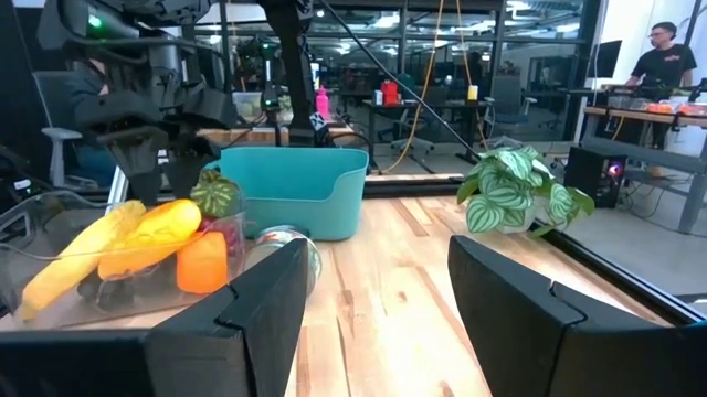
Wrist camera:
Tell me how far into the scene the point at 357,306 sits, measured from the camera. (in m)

0.418 meters

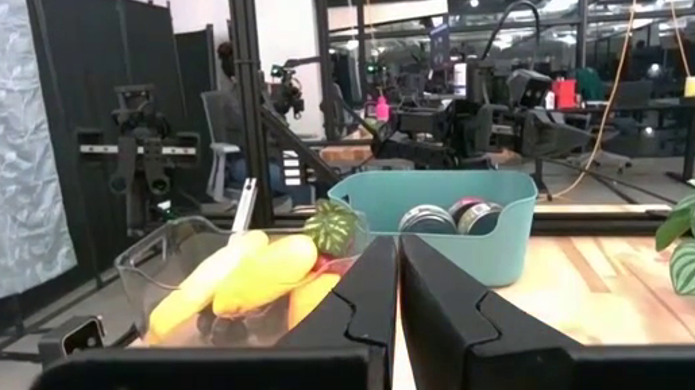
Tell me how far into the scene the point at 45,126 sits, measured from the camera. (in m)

2.334 meters

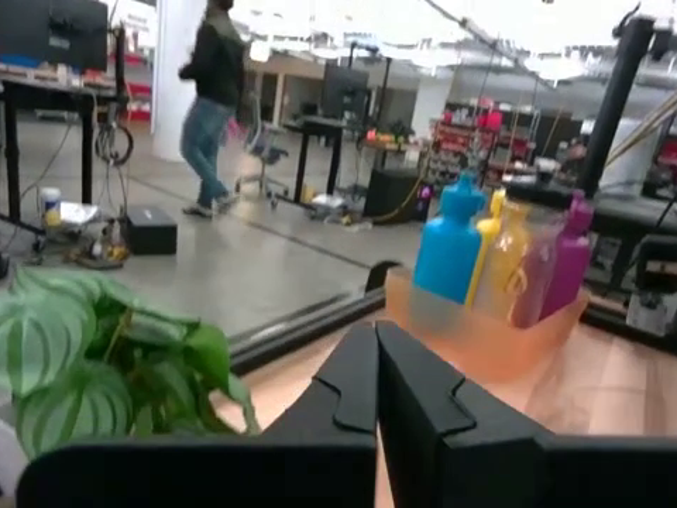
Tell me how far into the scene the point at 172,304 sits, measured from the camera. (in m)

2.496 meters

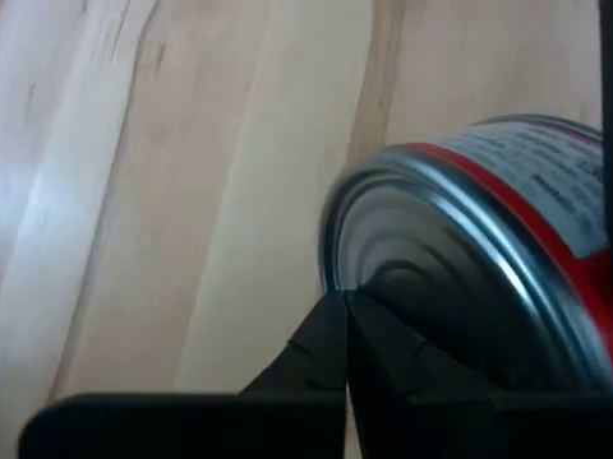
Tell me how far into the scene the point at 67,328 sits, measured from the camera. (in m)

0.156 meters

